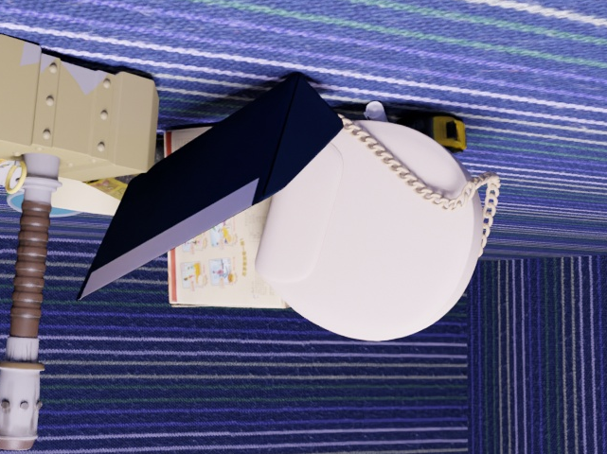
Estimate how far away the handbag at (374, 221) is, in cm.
85.8
